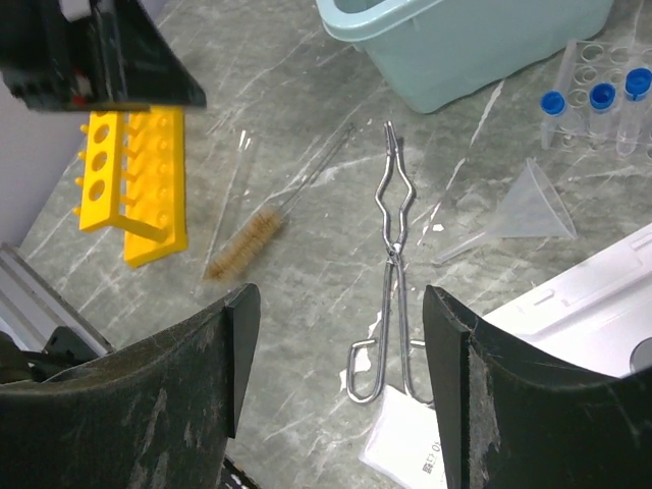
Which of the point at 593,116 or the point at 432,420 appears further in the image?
the point at 432,420

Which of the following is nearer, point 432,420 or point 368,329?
point 432,420

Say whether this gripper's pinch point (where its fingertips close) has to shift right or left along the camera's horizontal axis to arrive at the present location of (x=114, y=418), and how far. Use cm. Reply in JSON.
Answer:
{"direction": "left", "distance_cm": 3.5}

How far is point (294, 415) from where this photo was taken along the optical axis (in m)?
0.366

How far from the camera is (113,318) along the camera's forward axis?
1.628 ft

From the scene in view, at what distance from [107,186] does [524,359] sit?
0.415m

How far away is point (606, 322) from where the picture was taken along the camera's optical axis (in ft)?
0.883

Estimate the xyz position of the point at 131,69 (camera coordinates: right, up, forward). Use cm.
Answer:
(-12.0, 10.8, 28.0)

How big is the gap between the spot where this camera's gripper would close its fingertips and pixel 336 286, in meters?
0.234

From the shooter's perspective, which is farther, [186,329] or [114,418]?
[186,329]

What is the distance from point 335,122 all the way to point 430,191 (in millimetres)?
127

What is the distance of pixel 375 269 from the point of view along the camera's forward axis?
370 mm

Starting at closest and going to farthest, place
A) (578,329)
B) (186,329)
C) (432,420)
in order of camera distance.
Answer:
(186,329), (578,329), (432,420)

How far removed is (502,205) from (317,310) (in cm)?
17.5

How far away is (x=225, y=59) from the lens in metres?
0.537

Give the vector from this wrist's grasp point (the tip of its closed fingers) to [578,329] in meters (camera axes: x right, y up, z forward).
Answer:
(0.159, -0.038, 0.127)

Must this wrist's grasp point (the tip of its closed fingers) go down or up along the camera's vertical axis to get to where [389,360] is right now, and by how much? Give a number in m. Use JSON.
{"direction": "down", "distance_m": 0.072}

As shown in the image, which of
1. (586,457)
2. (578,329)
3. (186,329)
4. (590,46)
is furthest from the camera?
(590,46)

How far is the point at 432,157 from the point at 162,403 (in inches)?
13.23

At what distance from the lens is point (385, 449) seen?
323mm

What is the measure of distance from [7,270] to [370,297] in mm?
518

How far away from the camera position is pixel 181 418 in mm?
87

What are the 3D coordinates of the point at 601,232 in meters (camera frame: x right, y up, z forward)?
(0.195, 0.008, 0.298)

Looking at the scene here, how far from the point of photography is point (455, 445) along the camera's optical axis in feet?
0.321

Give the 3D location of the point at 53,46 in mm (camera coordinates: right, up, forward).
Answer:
(-152, 111, 255)

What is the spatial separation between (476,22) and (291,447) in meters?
0.343

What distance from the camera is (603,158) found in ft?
1.020
